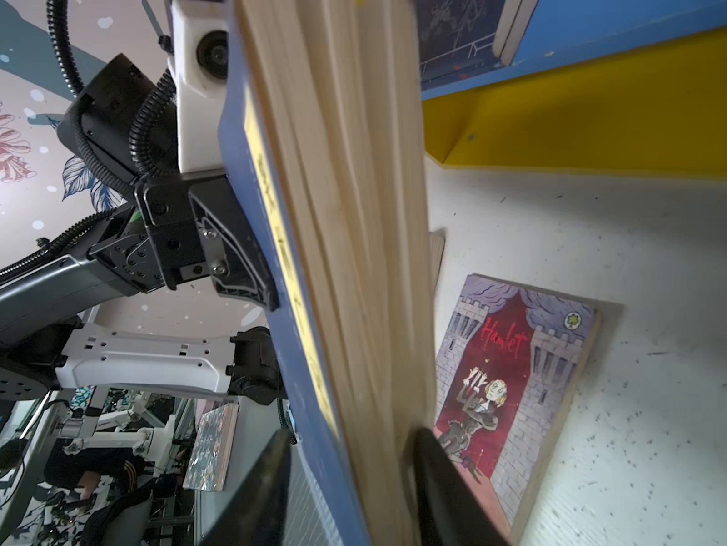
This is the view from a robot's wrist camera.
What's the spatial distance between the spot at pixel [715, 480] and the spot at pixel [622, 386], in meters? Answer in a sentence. The segment joining the spot at pixel [715, 480] and the spot at pixel [622, 386] has a length of 0.056 meters.
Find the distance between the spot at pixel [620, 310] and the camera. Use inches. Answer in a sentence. Measured from the camera, the spot at pixel [620, 310] is 9.3 inches away.
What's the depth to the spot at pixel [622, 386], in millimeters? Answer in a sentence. In this image, the depth of the spot at pixel [622, 386] is roughly 222 millimeters.
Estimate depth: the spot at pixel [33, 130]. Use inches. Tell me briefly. The spot at pixel [33, 130] sits 19.8 inches from the camera.
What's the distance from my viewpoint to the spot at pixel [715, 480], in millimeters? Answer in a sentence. The camera is separated from the spot at pixel [715, 480] by 181 millimeters.
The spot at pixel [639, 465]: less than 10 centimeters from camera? no
